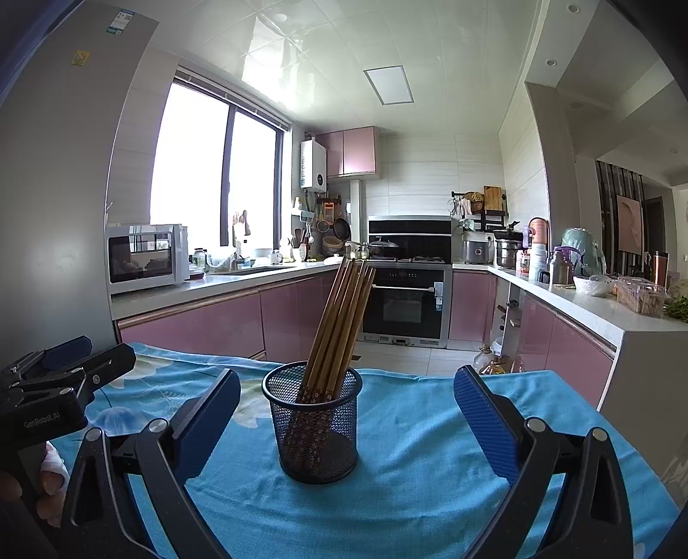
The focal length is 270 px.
Q1. Find the distance between the blue flowered tablecloth at (421, 450) and the camera.
Options: 15 centimetres | 39 centimetres | 24 centimetres
A1. 24 centimetres

Q2. Which would the camera see as farther away: the spot at pixel (240, 128) or the oven at (406, 302)?
Options: the oven at (406, 302) | the spot at pixel (240, 128)
A2. the oven at (406, 302)

Q3. Kindly provide the distance between the spot at pixel (400, 305) and the blue flowered tablecloth at (421, 450).
Options: 435 centimetres | 222 centimetres | 855 centimetres | 1678 centimetres
A3. 222 centimetres

Q4. If I'm looking through this camera, how far away is the spot at pixel (369, 128)?
Options: 51 centimetres | 86 centimetres | 145 centimetres | 245 centimetres
A4. 245 centimetres

Q5. Can you tell how much farther the camera is from the spot at pixel (344, 245) than from the spot at pixel (400, 305)?
Options: 23 centimetres | 11 centimetres | 49 centimetres | 5 centimetres
A5. 49 centimetres

Q6. Quick one: depth of the spot at pixel (503, 189)?
Options: 231 centimetres | 82 centimetres | 137 centimetres
A6. 231 centimetres

